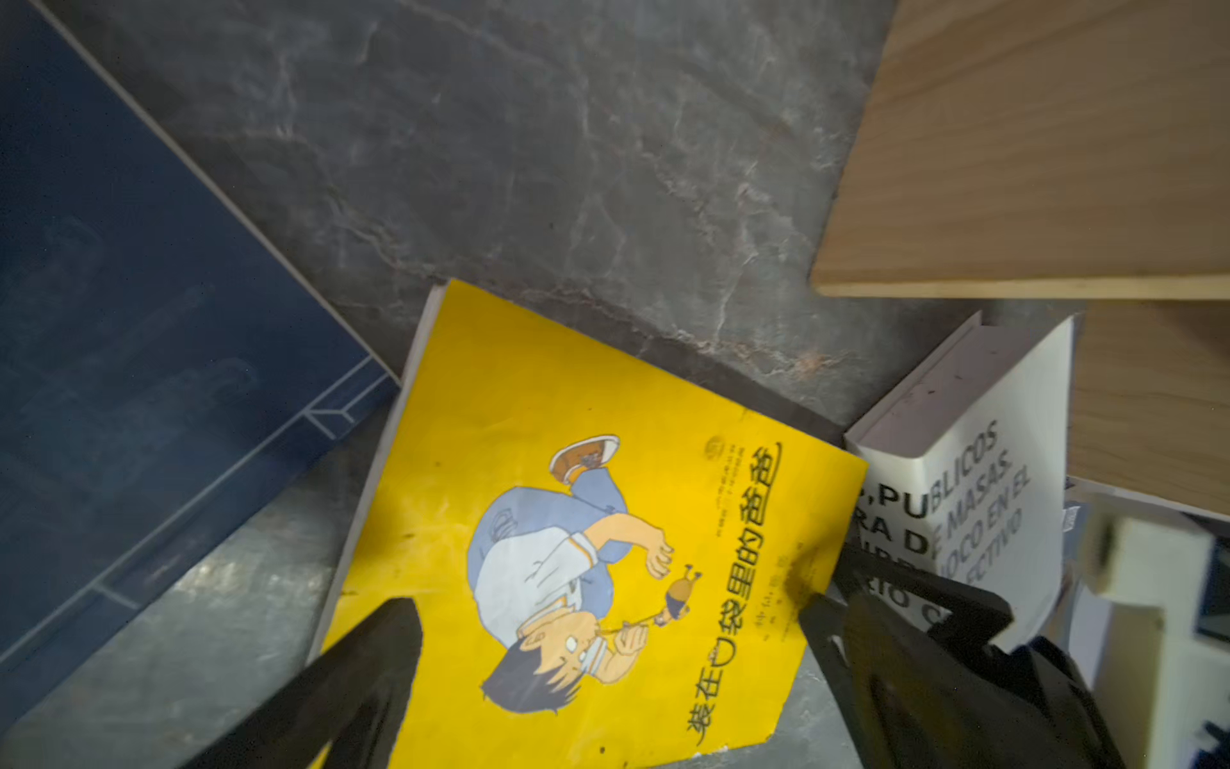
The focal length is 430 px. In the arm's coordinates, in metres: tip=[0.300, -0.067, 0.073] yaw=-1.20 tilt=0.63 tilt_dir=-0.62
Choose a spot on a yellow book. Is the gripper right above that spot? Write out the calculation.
Yellow book: pixel (604, 524)
Spot straight below the gripper: (539, 536)
Offset right in the image ≈ 0.022 m
Offset up in the image ≈ -0.001 m
Image right, in the arm's axes = (cos(yaw), sin(yaw)) = (cos(-1.20), sin(-1.20)) = (0.362, -0.932)
Image up, in the arm's axes = (-sin(yaw), cos(yaw)) = (0.932, 0.362)
Move = offset right × image right + offset up × image up = 0.022 × (0.362, -0.932) + (-0.001) × (0.932, 0.362) = (0.007, -0.021) m
Goal = tip + move = (0.300, -0.067) + (0.007, -0.021) = (0.307, -0.088) m
Length of the move = √(0.007² + (-0.021)²) = 0.022 m
Lined up (within 0.02 m)? 0.022 ≥ 0.02, so no
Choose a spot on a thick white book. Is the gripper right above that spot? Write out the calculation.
Thick white book: pixel (963, 439)
Spot straight below the gripper: (539, 536)
Offset right in the image ≈ 0.214 m
Offset up in the image ≈ 0.005 m
Image right, in the arm's axes = (cos(yaw), sin(yaw)) = (cos(-1.20), sin(-1.20)) = (0.362, -0.932)
Image up, in the arm's axes = (-sin(yaw), cos(yaw)) = (0.932, 0.362)
Move = offset right × image right + offset up × image up = 0.214 × (0.362, -0.932) + 0.005 × (0.932, 0.362) = (0.082, -0.198) m
Goal = tip + move = (0.300, -0.067) + (0.082, -0.198) = (0.382, -0.265) m
Length of the move = √(0.082² + (-0.198)²) = 0.214 m
Lined up (within 0.02 m)? 0.214 ≥ 0.02, so no
